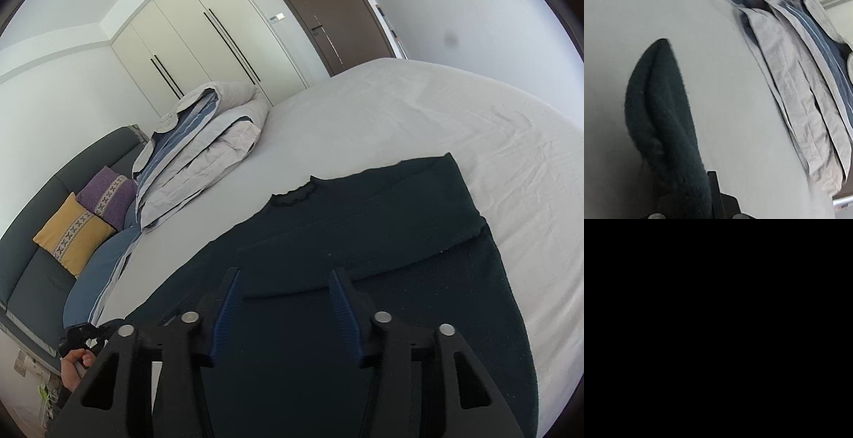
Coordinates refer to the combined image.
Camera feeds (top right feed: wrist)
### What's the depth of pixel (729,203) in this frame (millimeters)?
90

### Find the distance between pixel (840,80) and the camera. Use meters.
0.671

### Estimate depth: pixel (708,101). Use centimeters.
30.7

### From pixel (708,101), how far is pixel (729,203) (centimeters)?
22.4

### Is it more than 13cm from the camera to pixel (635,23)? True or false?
true

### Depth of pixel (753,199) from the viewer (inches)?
12.7

